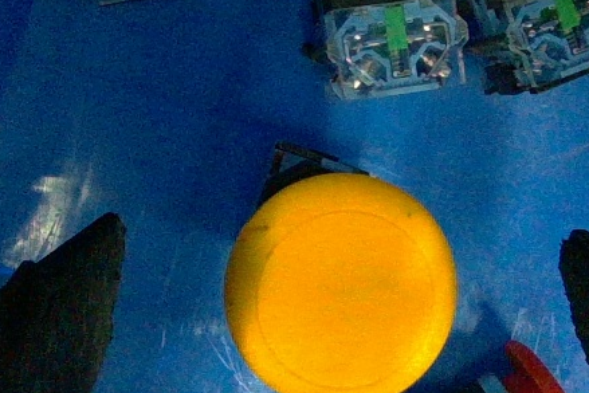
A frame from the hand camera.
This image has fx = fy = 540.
- Give your best guess for how wide the yellow button is. In cm, please. Number only.
= 3.6
- how far away is the yellow button from the camera in this shot
In cm, please. Number only.
= 8.2
